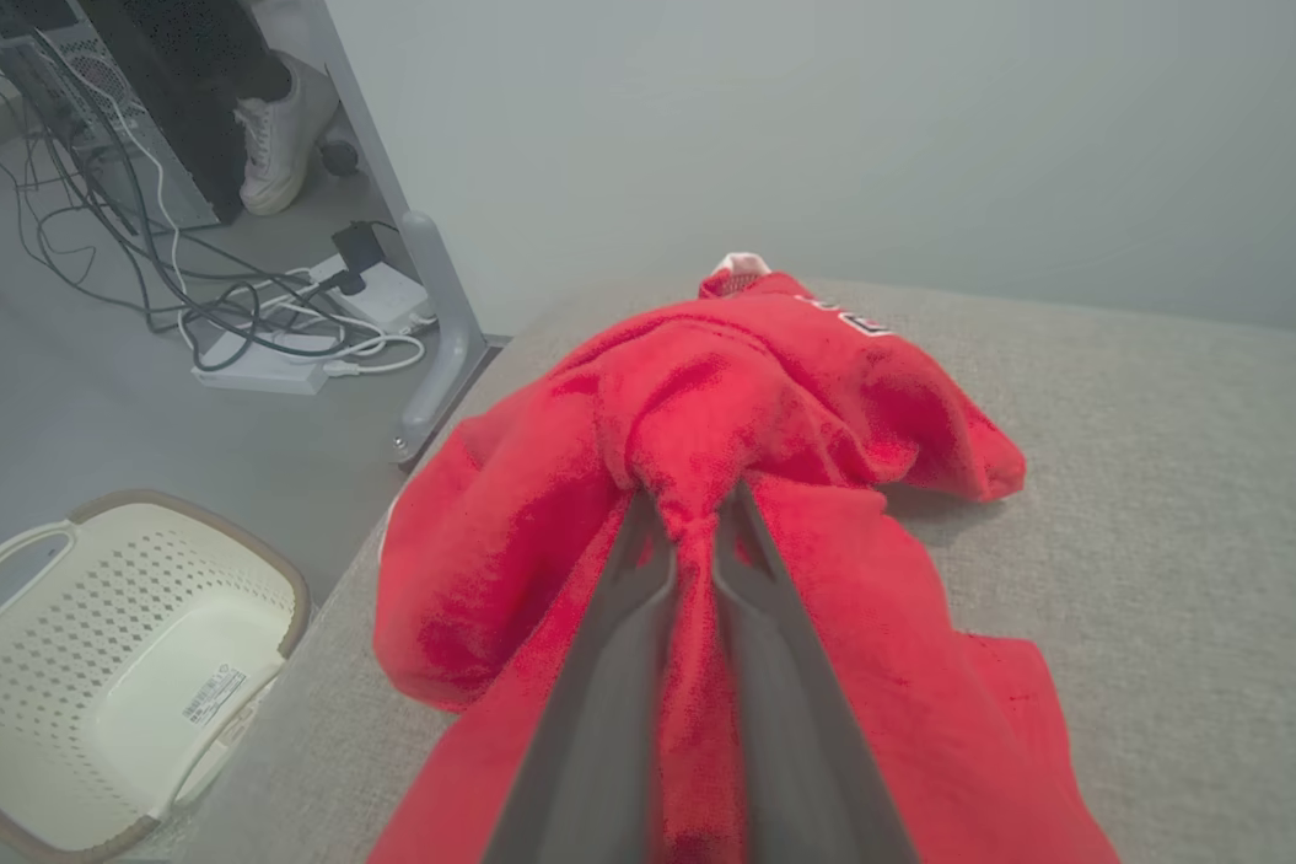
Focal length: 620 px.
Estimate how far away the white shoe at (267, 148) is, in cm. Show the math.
True size ~ 29.5 cm
Edge pixels: (243, 203), (305, 64)
Size in pixels = sqrt((305 - 243)**2 + (203 - 64)**2) = 152 px
Depth = focal length * true size / size in pixels = 620 * 29.5 / 152 = 120.3 cm
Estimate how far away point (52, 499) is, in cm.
81.5
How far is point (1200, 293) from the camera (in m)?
0.54
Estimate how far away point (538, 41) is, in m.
0.50
